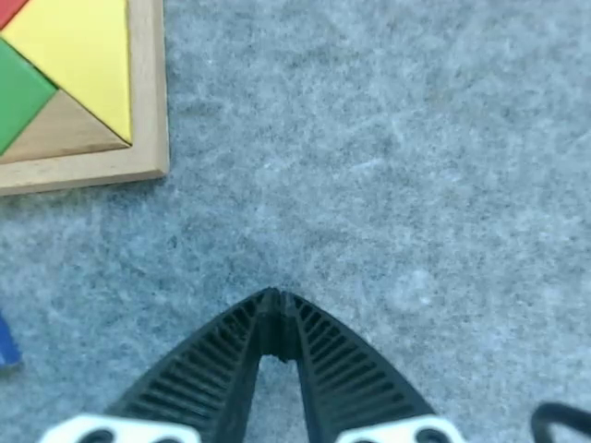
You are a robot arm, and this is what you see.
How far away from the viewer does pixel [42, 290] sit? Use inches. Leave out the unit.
5.8
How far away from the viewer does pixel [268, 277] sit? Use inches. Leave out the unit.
5.5
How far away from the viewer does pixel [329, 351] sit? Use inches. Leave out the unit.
3.9
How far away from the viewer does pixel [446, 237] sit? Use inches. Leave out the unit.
5.3
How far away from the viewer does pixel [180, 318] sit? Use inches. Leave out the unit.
5.5
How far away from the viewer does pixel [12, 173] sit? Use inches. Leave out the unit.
5.7
